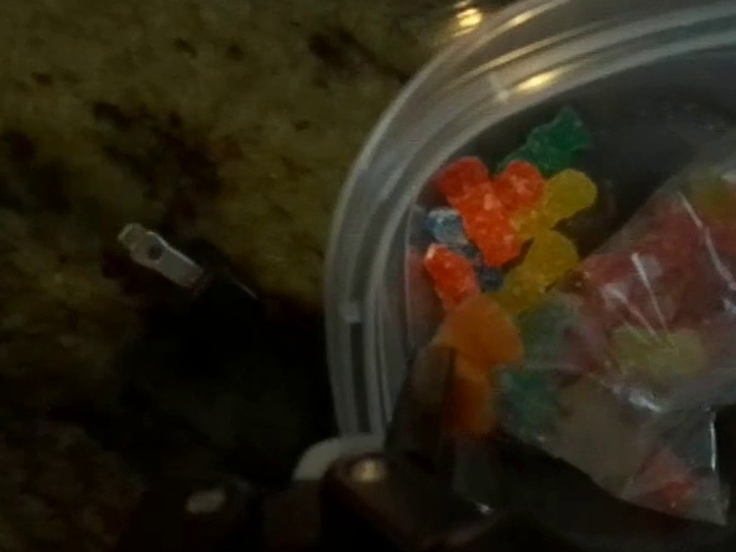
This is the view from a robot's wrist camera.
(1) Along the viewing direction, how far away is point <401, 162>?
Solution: ~157 millimeters.
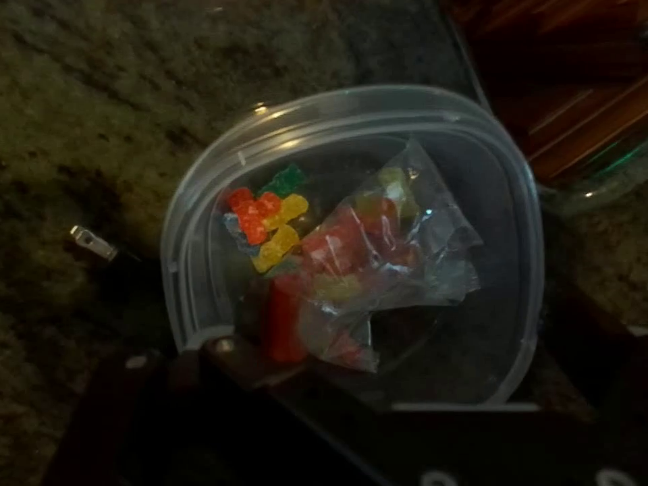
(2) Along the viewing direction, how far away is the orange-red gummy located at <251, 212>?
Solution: ~248 millimeters.
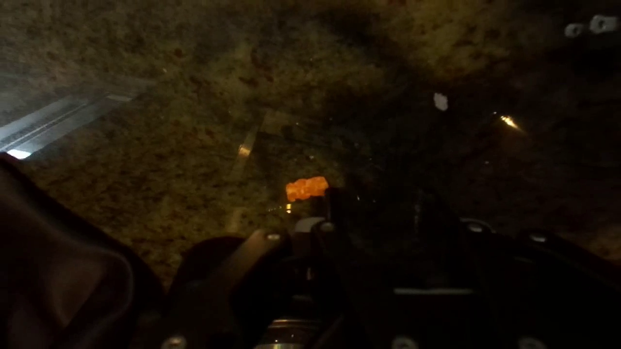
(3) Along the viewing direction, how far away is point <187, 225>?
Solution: ~253 millimeters.
